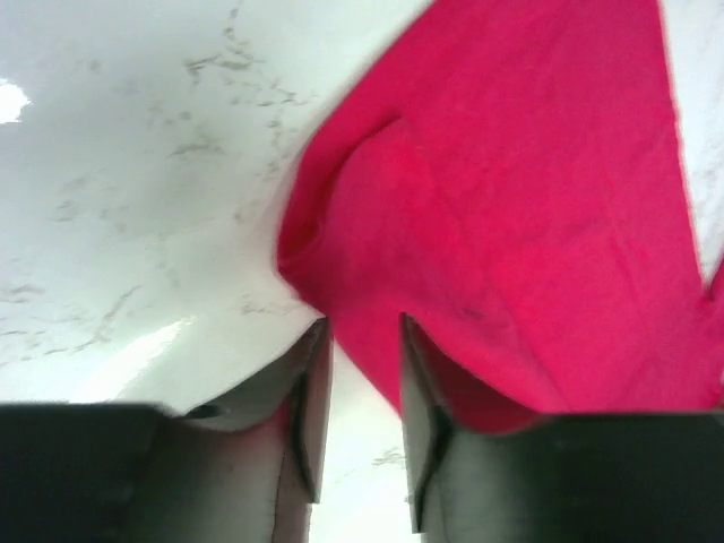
- the depth at the point at x=241, y=118 (metres)?
- 0.168 metres.
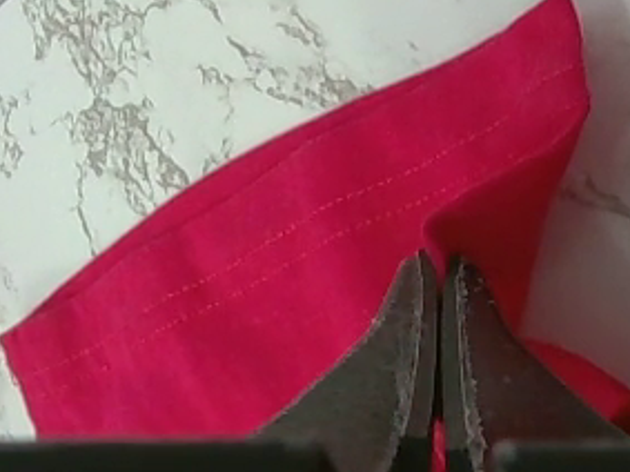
- the depth at the point at x=221, y=261 (metres)?
- 0.217 metres.
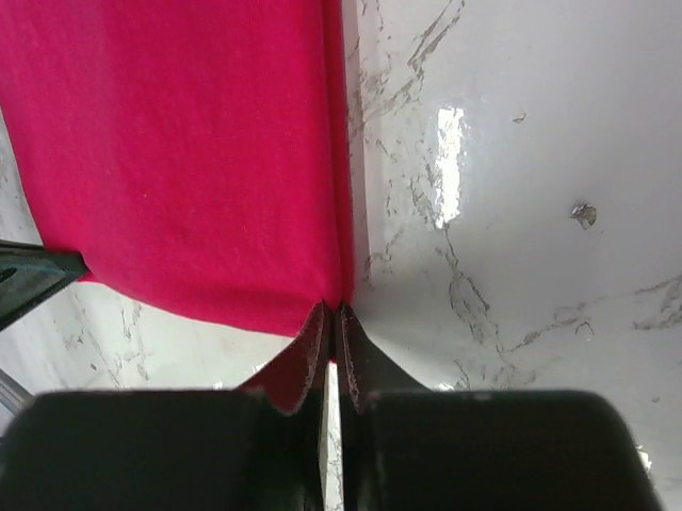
- the depth at the point at x=211, y=72 (metres)?
- 0.138 metres.
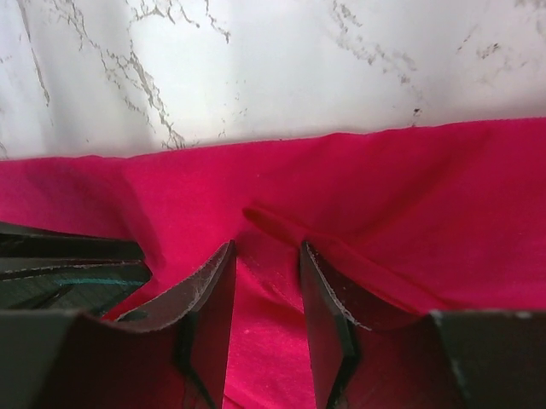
- the depth at the point at x=459, y=158 (metres)?
- 0.111 metres.
